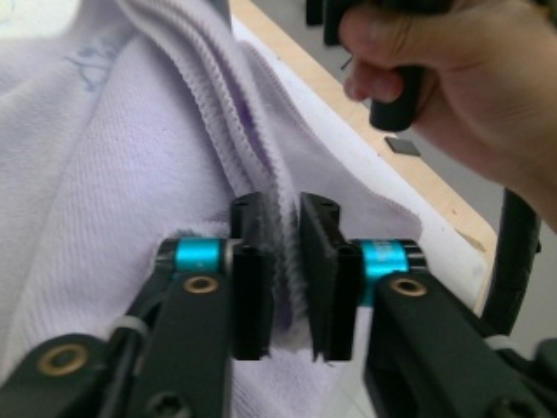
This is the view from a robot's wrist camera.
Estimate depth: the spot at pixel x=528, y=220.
Looks like 0.208 meters.

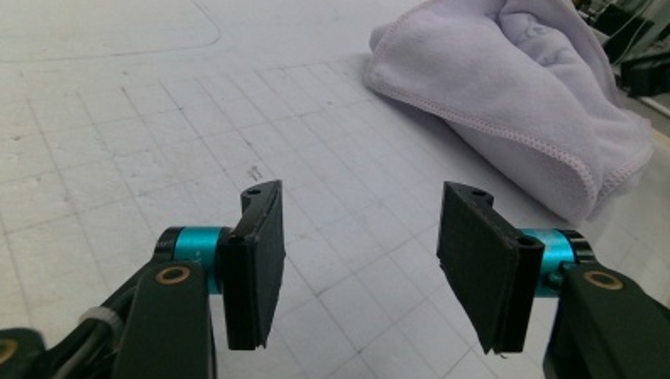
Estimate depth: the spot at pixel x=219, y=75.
Looks like 0.218 meters.

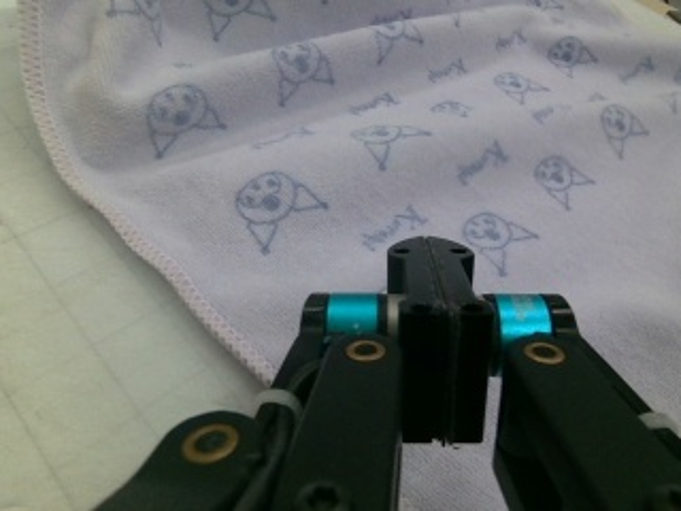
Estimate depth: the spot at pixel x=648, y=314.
Looks like 0.155 meters.

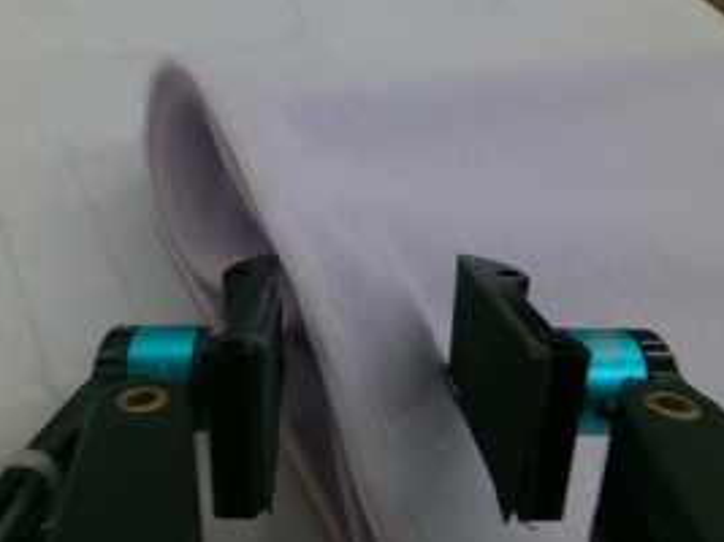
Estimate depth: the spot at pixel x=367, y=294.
Looks like 0.109 meters.

